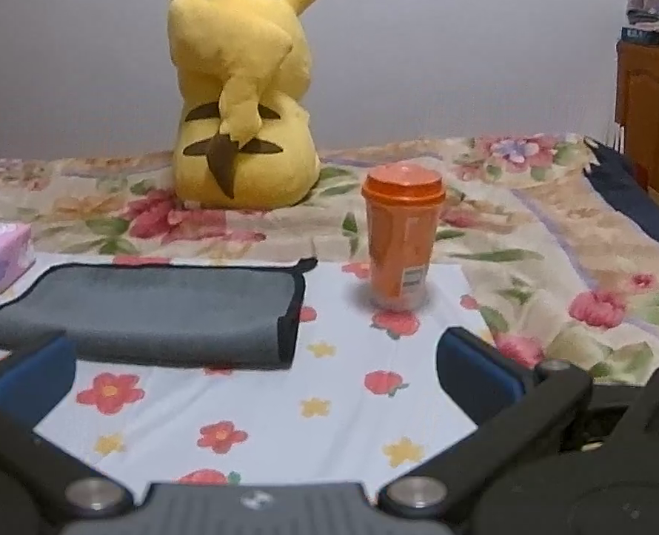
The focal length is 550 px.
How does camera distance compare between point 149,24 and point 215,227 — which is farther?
point 149,24

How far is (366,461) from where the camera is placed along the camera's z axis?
36.7cm

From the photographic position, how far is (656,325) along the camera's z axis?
1.757 ft

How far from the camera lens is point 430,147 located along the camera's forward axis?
109.9 centimetres

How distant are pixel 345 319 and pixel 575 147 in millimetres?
763

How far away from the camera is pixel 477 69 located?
1.75 metres

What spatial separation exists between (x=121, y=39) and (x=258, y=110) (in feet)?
3.97

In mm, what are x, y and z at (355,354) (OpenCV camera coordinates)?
(24, 78, 488)

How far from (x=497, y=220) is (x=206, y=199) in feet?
1.49

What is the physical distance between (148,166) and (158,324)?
2.217 feet

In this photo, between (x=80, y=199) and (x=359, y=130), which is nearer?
(x=80, y=199)

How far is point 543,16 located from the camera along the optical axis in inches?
65.48

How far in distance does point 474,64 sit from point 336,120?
52.3cm

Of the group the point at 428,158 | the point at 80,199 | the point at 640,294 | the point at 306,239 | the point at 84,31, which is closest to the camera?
the point at 640,294

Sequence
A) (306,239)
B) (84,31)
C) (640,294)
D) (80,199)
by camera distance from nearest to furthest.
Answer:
(640,294) < (306,239) < (80,199) < (84,31)

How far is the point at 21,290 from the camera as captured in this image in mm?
570

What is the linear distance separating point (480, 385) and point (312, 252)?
0.61m

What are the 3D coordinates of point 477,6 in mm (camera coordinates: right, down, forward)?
(523, -860, 1657)

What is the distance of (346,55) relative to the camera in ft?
5.69

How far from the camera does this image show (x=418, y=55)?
173.5 centimetres

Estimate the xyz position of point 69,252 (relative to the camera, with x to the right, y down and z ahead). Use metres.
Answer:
(-0.368, -0.015, 0.719)

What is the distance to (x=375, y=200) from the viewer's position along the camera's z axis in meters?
0.51
